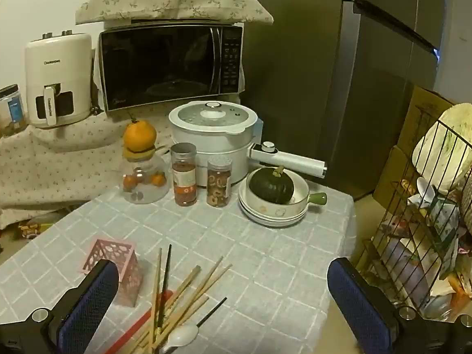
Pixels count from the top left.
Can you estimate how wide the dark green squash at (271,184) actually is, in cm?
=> 10.0 centimetres
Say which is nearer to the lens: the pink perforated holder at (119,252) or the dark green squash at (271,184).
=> the pink perforated holder
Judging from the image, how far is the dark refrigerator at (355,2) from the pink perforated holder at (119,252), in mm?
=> 844 millimetres
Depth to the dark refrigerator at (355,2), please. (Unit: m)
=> 0.488 metres
